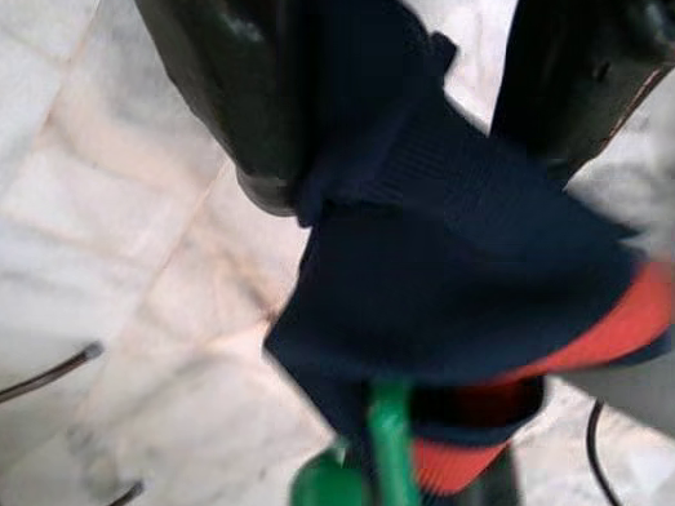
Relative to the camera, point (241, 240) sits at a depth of 35.3 inches.
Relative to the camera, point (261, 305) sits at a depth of 38.0 inches.
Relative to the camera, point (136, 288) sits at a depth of 35.5 inches.
